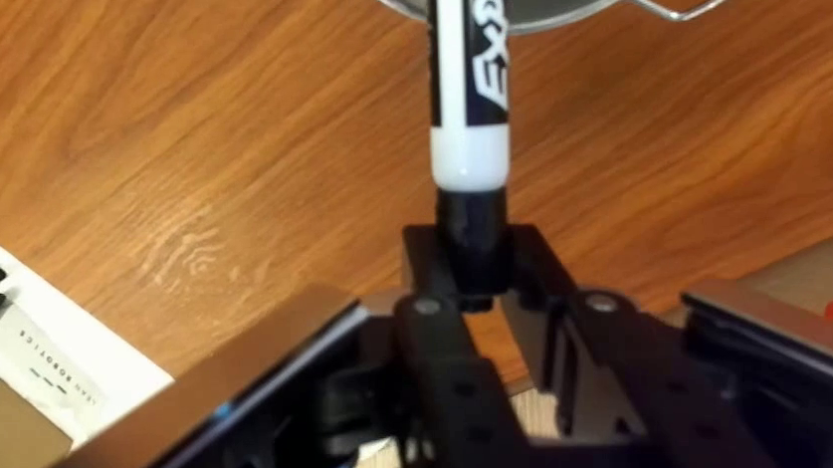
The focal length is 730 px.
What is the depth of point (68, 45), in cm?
28.1
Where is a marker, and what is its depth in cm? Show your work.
Pixel: (471, 202)
Edge pixels: (431, 64), (507, 62)
Apparent size = sqrt((507 - 431)**2 + (64 - 62)**2) = 76 px
Physical size ~ 1.5 cm
Distance = focal length * physical size / apparent size = 730 * 1.5 / 76 = 14.4 cm
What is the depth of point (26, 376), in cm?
150.3
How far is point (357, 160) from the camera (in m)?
0.285
